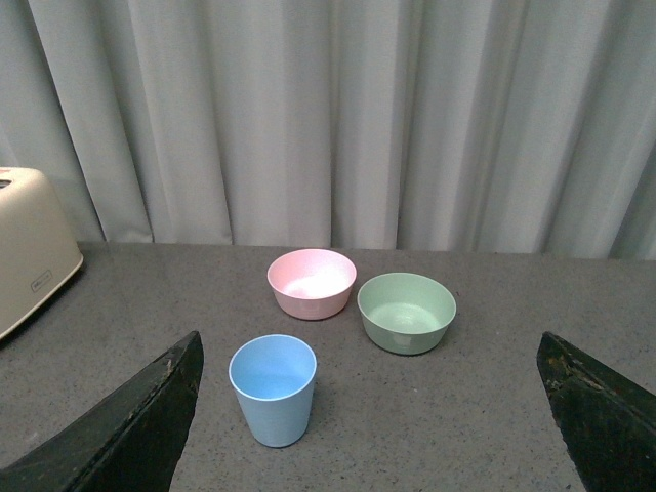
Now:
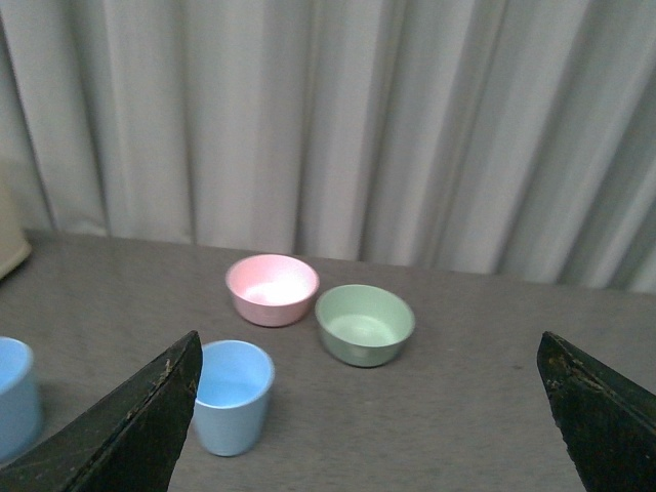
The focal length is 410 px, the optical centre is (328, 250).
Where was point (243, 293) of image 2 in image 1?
[283, 289]
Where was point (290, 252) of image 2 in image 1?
[328, 246]
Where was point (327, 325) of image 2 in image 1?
[368, 315]
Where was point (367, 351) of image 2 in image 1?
[411, 338]
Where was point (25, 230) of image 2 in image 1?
[78, 242]
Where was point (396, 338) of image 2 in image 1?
[439, 324]
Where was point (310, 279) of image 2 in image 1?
[348, 270]
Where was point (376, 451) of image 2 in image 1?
[426, 438]
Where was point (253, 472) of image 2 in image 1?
[305, 461]
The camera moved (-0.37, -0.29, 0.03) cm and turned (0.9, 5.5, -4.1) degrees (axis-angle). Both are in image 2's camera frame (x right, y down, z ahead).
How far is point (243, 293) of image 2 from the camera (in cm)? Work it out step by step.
In image 1: (283, 289)
Lens distortion: small
With the camera's turn undone = (283, 289) rotated by (-0.9, -5.5, 4.1) degrees = (240, 291)
Disparity in x = 240 - 243 = -3 px, too small to triangulate
Depth ≈ 56.0 cm
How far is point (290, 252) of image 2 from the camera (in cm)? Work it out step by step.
In image 1: (328, 246)
Lens distortion: small
With the camera's turn undone = (328, 246) rotated by (-0.9, -5.5, 4.1) degrees = (289, 251)
Disparity in x = 289 - 290 = -1 px, too small to triangulate
Depth ≈ 70.2 cm
